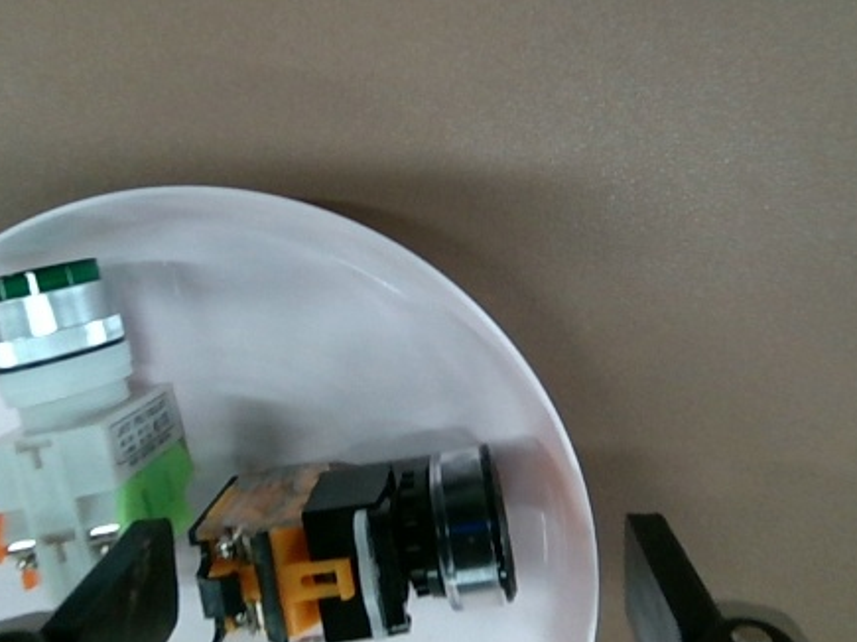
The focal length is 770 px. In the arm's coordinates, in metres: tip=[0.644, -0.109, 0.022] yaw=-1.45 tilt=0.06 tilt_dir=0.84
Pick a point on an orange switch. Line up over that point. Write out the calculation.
Orange switch: pixel (351, 552)
Spot straight below the gripper: (399, 530)
Gap right in the picture ≈ -0.009 m
Gap up in the picture ≈ -0.003 m
Picture right, in the arm's axes = (cos(yaw), sin(yaw)) = (cos(-1.45), sin(-1.45)) = (0.121, -0.993)
Picture up, in the arm's axes = (-sin(yaw), cos(yaw)) = (0.993, 0.121)
Move = gap right · picture right + gap up · picture up = -0.009 · (0.121, -0.993) + (-0.003) · (0.993, 0.121) = (-0.004, 0.009) m
Target = tip + move = (0.644, -0.109) + (-0.004, 0.009) = (0.640, -0.100) m
Length of the move = √((-0.004)² + 0.009²) = 0.010 m
Already lined up (within 0.02 m)? 0.010 < 0.02, so yes
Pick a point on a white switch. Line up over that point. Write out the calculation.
White switch: pixel (69, 404)
Spot straight below the gripper: (399, 530)
Gap right in the picture ≈ -0.071 m
Gap up in the picture ≈ 0.028 m
Picture right, in the arm's axes = (cos(yaw), sin(yaw)) = (cos(-1.45), sin(-1.45)) = (0.121, -0.993)
Picture up, in the arm's axes = (-sin(yaw), cos(yaw)) = (0.993, 0.121)
Move = gap right · picture right + gap up · picture up = -0.071 · (0.121, -0.993) + 0.028 · (0.993, 0.121) = (0.019, 0.074) m
Target = tip + move = (0.644, -0.109) + (0.019, 0.074) = (0.663, -0.035) m
Length of the move = √(0.019² + 0.074²) = 0.076 m
Already lined up (within 0.02 m)? 0.076 ≥ 0.02, so no
